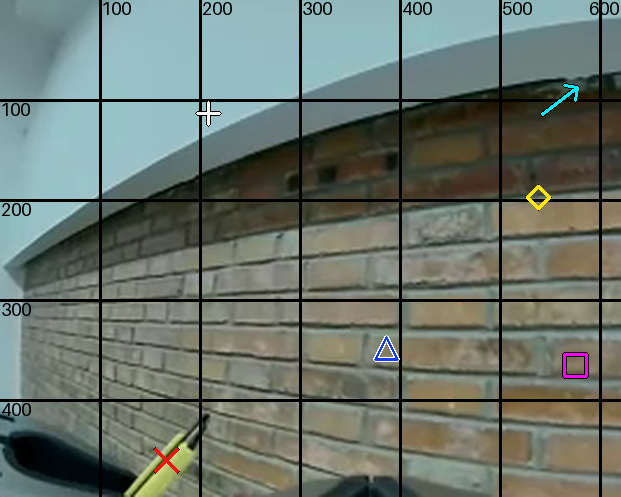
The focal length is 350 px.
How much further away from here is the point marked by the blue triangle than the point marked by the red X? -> Around 10.5in.
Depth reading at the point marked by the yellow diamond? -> Around 15.0in.
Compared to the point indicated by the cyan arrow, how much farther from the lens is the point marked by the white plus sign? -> Around 9.2in.
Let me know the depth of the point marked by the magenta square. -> Around 12.3in.
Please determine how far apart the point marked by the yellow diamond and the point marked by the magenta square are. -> Around 8.3in.
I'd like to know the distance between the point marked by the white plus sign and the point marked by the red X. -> Around 21.6in.
